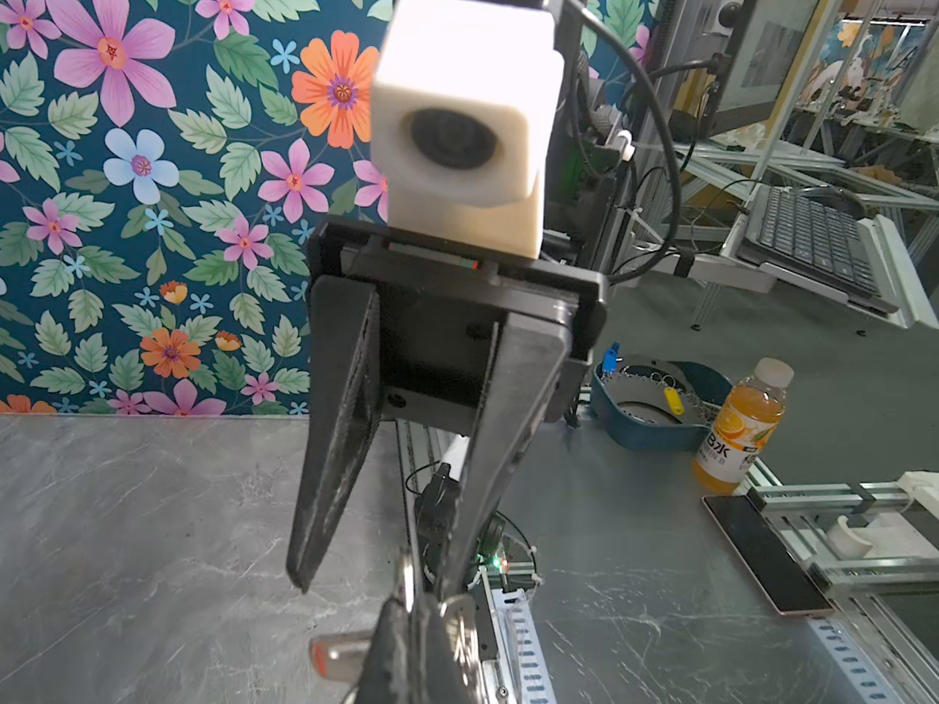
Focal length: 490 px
### Which object has the greater depth, the orange drink bottle or the blue bowl?
the blue bowl

### how long is the orange drink bottle
I need it in inches.
8.0 in

